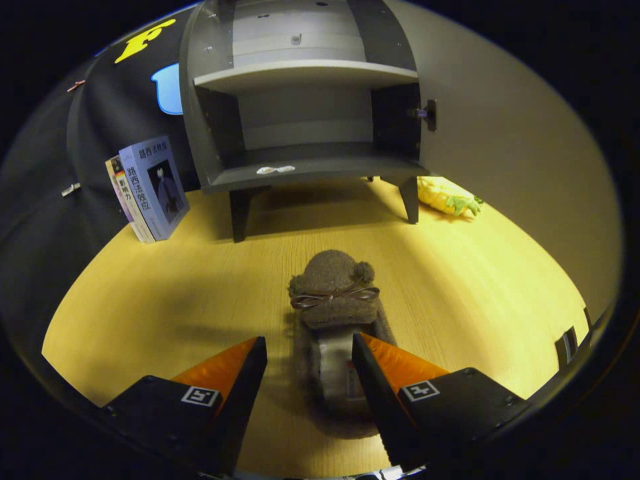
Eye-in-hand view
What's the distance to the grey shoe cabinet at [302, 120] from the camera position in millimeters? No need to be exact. 473 mm
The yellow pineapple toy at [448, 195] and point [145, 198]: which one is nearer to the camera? Point [145, 198]
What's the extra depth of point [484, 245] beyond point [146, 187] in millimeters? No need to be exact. 47 mm
